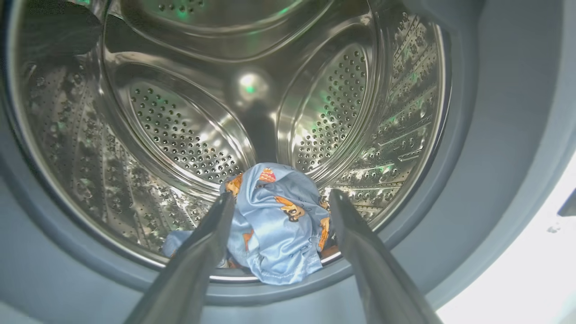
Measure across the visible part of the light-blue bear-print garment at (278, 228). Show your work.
Physical span ~ 12.8 cm
Edge pixels: (270, 163), (285, 284)
Span in pixels = sqrt((285 - 270)**2 + (284 - 163)**2) = 122 px
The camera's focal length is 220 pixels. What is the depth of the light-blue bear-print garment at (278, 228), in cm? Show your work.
Distance = focal length * physical span / span in pixels = 220 * 12.8 / 122 = 23.1 cm
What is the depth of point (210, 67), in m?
0.377
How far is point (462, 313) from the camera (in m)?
0.187
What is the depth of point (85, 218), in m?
0.180
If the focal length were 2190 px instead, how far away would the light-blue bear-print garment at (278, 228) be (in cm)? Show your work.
Distance = focal length * physical span / span in pixels = 2190 * 12.8 / 122 = 229.8 cm
